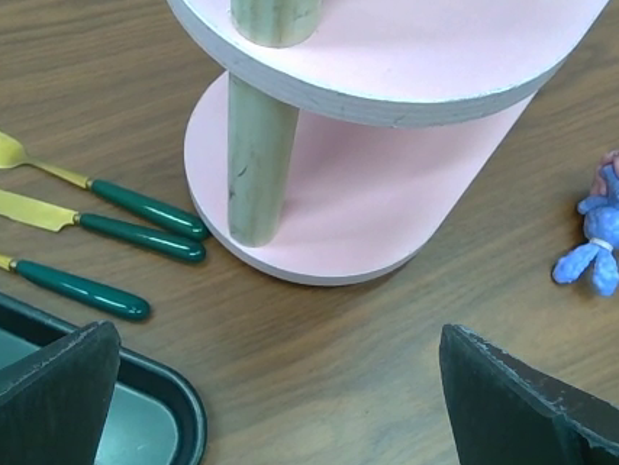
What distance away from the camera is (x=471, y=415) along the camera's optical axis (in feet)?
0.393

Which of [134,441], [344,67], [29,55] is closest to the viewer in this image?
[344,67]

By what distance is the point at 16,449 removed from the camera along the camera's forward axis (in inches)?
3.64

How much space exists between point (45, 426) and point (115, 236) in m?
0.261

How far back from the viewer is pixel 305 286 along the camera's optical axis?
35.8cm

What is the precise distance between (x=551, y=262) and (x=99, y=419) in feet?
1.095

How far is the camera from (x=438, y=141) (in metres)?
0.385

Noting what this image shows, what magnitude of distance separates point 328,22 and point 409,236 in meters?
0.181

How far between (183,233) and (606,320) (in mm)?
283

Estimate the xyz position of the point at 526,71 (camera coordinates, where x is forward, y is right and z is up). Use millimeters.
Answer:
(196, 75, 56)

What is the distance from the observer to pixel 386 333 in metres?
0.350

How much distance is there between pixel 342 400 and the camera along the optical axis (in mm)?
330

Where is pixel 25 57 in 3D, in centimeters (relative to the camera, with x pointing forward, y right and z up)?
(41.1, -20.7, 12.8)

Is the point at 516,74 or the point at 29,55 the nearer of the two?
the point at 516,74

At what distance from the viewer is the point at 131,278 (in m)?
0.347

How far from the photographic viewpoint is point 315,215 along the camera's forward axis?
34.9cm

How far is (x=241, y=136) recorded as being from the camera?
0.805ft

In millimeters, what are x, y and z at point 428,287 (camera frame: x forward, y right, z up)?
(367, 77, -36)

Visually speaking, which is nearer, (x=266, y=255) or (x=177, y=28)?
(x=266, y=255)

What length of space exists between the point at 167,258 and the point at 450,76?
0.736ft

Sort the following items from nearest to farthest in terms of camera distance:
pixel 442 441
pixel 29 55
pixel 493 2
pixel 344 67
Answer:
pixel 344 67
pixel 493 2
pixel 442 441
pixel 29 55

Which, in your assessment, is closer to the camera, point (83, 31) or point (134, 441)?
point (134, 441)

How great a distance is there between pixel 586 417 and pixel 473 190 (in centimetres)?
33.3
